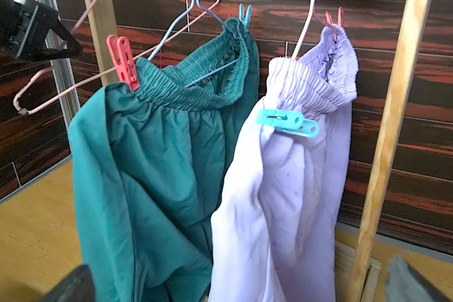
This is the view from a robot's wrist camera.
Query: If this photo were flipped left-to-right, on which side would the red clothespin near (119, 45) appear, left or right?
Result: right
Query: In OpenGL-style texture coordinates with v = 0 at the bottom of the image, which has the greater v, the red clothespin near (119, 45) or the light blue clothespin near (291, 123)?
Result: the red clothespin
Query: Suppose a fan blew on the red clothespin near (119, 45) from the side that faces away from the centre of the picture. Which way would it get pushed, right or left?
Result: right
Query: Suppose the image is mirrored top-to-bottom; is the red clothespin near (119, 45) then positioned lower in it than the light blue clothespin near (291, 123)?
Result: yes
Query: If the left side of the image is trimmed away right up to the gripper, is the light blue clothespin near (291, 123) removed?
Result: no
